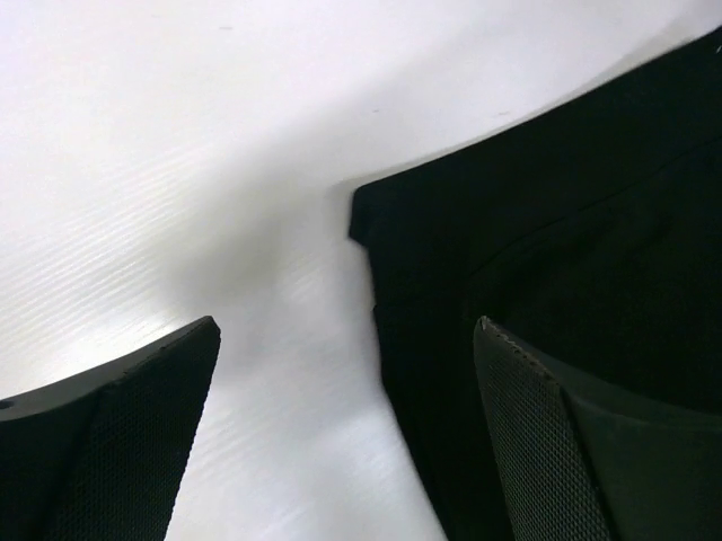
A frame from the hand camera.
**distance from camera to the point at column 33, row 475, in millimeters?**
66 mm

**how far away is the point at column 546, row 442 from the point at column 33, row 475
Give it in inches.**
3.5 in

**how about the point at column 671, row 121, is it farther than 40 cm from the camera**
no

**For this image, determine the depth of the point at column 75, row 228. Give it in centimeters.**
21.2 cm

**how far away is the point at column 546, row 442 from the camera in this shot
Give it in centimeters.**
8.9 cm

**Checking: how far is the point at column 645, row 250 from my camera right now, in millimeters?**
284 mm

